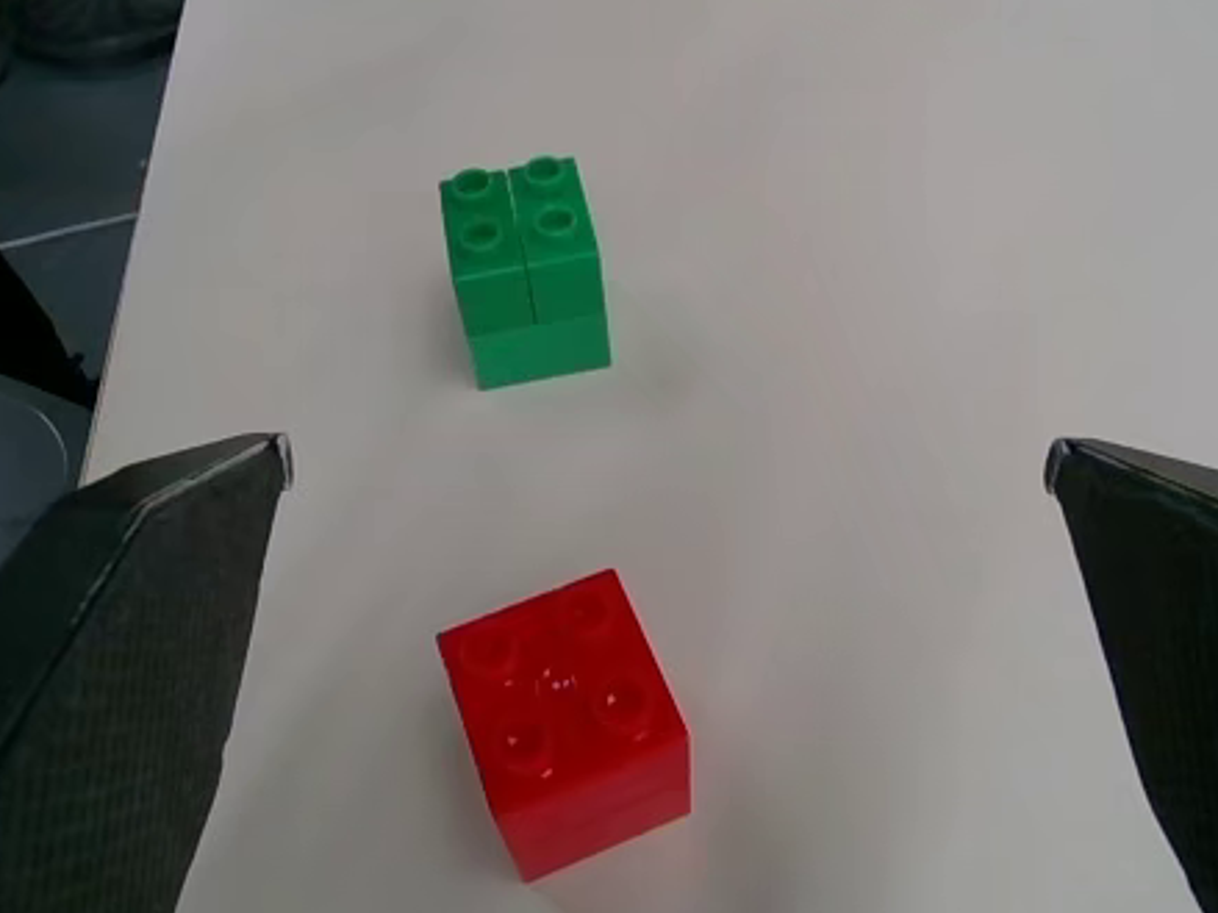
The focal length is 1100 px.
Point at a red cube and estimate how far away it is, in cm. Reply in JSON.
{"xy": [559, 689], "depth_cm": 15.9}
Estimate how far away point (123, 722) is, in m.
0.067
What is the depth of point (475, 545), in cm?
21.9
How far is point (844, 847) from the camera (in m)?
0.177
